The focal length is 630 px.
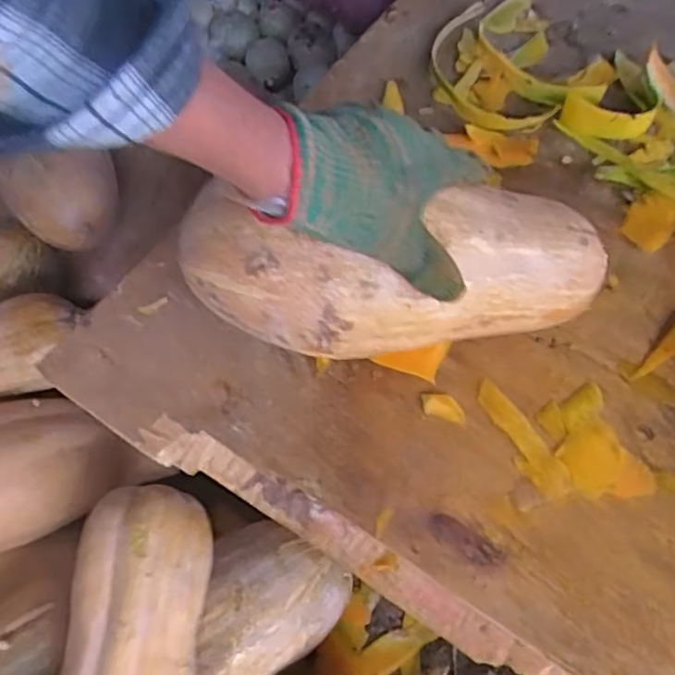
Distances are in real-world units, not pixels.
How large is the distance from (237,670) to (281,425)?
10.49 inches

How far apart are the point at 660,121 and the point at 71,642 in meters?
0.66

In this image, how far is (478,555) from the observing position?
1.308ft

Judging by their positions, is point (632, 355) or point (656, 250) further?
point (656, 250)

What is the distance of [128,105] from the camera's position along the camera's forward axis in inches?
9.68

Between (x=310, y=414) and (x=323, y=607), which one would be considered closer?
(x=310, y=414)

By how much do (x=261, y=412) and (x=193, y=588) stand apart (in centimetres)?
18.3

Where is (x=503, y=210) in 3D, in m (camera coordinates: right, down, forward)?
(0.105, -0.080, 0.397)

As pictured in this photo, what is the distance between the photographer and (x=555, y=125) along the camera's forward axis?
57.4 centimetres

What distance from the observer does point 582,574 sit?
392 mm

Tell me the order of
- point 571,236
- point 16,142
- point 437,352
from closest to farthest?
point 16,142
point 571,236
point 437,352

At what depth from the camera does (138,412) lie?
448mm

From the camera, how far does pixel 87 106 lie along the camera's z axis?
242 millimetres

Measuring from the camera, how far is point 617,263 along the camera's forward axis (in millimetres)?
510

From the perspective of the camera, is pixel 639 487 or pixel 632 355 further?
pixel 632 355

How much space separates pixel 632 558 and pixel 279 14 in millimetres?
1032

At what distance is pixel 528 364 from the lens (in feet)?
1.53

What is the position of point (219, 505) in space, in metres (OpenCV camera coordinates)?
(-0.143, 0.204, 0.765)

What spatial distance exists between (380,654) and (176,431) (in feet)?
1.31

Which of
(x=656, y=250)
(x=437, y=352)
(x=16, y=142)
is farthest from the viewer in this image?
(x=656, y=250)

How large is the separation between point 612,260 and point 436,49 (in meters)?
0.30

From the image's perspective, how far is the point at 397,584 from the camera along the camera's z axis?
395 mm

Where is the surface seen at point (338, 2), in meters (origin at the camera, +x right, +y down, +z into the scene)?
(0.002, -0.542, 1.016)
